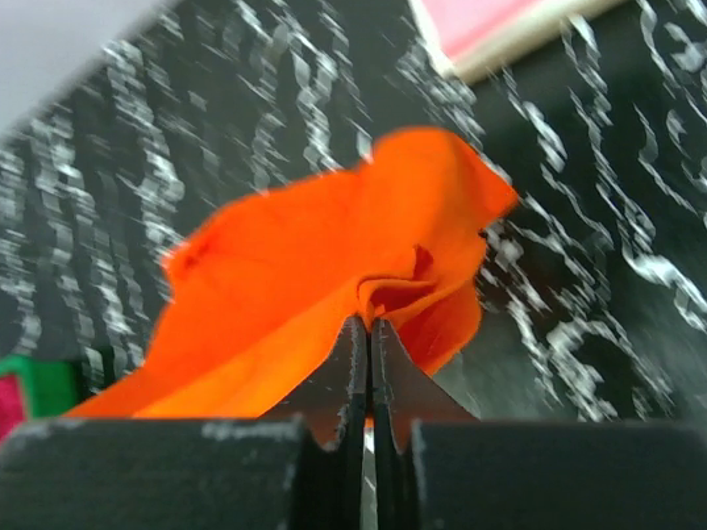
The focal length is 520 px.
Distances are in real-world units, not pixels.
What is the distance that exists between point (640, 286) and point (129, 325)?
513mm

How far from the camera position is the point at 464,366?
413 mm

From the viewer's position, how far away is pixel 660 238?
353 mm

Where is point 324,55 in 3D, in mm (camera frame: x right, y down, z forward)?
(-27, -198, 487)

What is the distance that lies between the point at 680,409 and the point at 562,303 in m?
0.105

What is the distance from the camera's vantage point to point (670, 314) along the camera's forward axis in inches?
13.70

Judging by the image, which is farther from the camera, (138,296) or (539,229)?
(138,296)

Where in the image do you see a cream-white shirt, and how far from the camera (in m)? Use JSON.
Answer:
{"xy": [543, 16], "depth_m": 0.369}

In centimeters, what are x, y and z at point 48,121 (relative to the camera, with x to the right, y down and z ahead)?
(-39.1, -18.4, 67.1)

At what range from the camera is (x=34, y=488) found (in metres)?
0.033

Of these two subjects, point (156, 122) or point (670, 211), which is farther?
point (156, 122)

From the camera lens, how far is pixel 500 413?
39.8 cm

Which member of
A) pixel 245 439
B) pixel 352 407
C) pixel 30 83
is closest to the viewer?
pixel 245 439

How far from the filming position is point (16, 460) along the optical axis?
34mm

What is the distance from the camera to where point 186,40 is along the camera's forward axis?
1.864ft

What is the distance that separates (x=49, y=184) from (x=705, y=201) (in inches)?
27.83

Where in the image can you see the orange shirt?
(329, 251)

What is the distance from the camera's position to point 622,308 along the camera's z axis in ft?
1.188

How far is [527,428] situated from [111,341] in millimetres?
639
